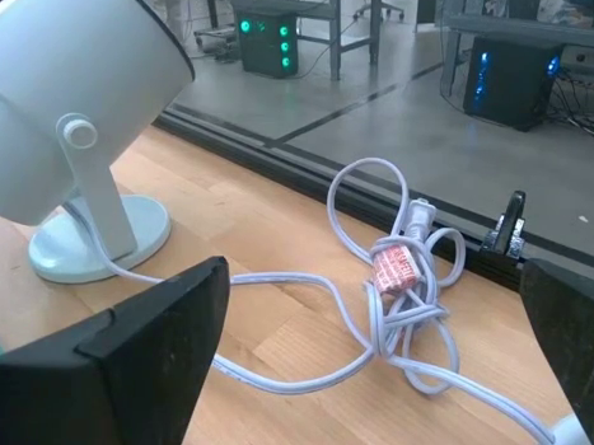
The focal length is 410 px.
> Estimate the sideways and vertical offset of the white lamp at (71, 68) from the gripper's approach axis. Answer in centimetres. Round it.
left 16; up 6
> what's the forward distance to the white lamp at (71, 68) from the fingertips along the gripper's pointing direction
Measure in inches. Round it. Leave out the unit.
6
